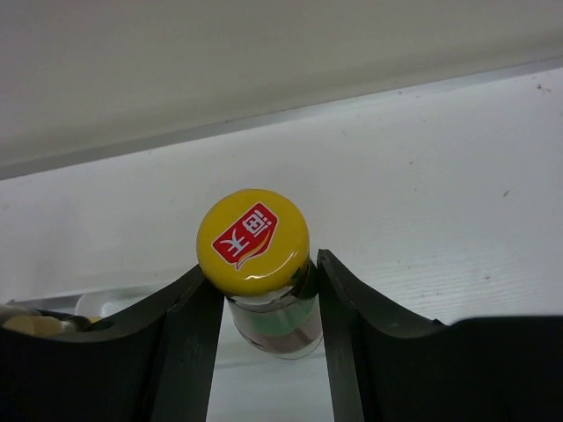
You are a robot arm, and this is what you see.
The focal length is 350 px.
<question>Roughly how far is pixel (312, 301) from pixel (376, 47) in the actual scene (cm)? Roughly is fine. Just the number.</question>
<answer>34</answer>
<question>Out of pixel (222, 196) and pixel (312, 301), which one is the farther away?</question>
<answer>pixel (222, 196)</answer>
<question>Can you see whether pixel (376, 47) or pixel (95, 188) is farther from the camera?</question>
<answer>pixel (95, 188)</answer>
